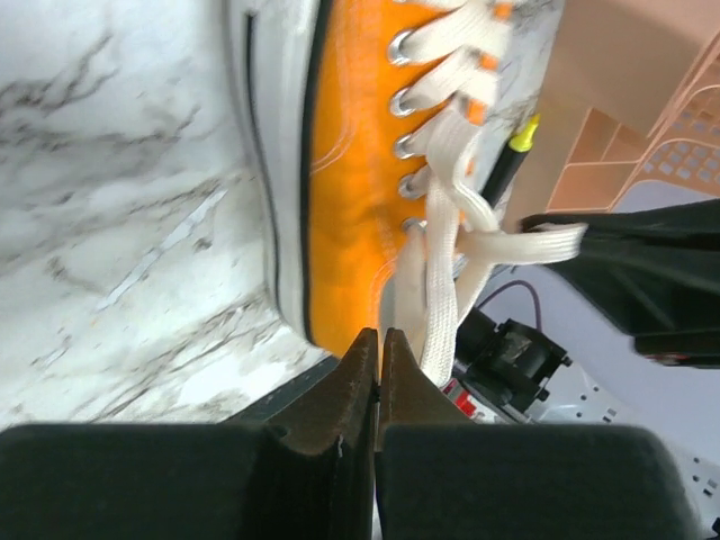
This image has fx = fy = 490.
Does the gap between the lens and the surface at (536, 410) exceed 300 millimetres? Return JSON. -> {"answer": true}
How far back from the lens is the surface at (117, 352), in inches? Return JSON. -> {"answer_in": 7.3}
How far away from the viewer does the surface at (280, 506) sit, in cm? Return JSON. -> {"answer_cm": 3.9}
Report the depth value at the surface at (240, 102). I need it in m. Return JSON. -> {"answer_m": 0.149}
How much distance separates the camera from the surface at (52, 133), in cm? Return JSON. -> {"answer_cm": 12.0}
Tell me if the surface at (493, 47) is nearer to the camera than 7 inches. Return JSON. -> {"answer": true}
